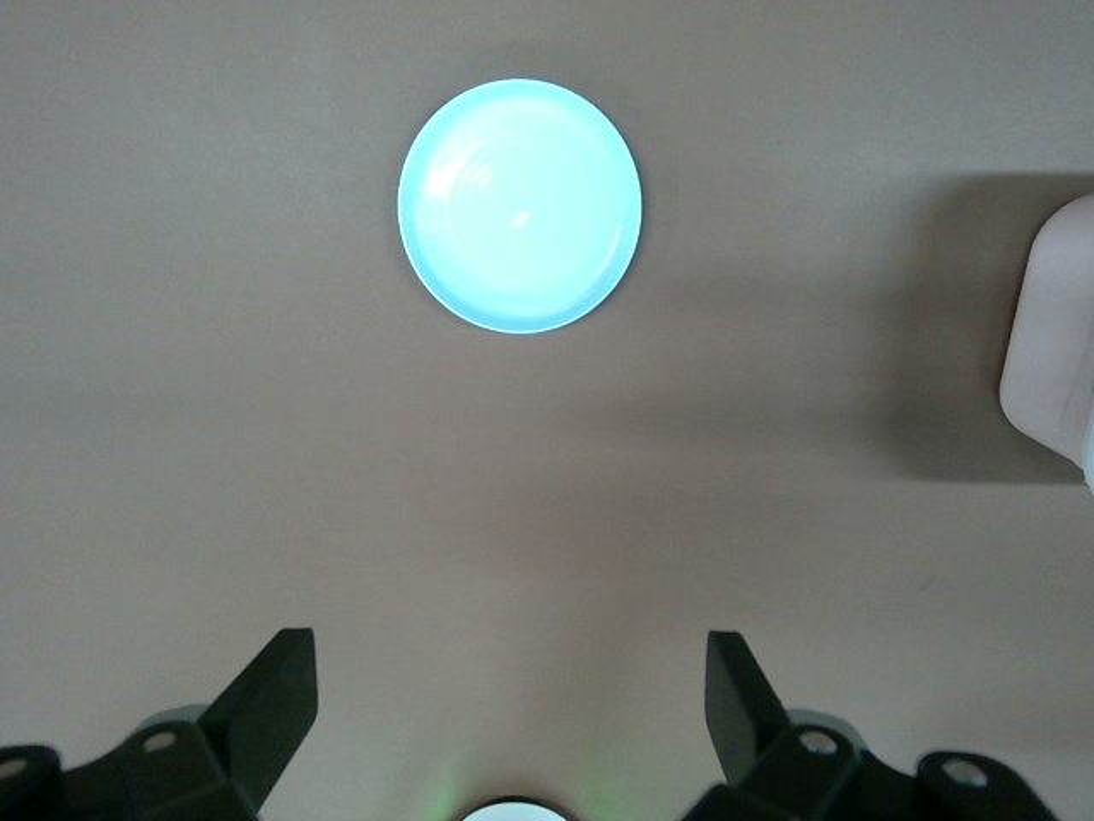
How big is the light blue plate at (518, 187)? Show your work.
True size ≈ 18.6 cm
Edge pixels: (519, 79), (519, 332)
Apparent size = 332 - 79 = 253 px
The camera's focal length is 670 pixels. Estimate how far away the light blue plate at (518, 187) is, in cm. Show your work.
Depth = focal length × true size / apparent size = 670 × 18.6 / 253 = 49.3 cm
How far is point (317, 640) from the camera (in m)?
0.630
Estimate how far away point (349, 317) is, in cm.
54.3
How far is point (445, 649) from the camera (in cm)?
63.3
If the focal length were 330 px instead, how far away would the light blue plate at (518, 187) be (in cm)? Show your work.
Depth = focal length × true size / apparent size = 330 × 18.6 / 253 = 24.3 cm
